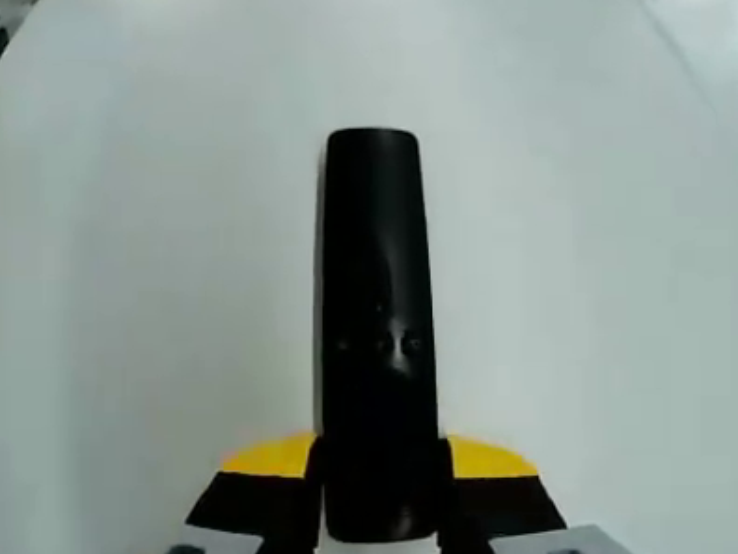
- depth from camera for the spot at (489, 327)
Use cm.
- About 14.5 cm from the camera.
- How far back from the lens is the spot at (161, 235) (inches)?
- About 6.0 in.
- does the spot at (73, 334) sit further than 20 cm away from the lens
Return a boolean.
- false
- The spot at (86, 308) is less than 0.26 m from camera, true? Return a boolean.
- true
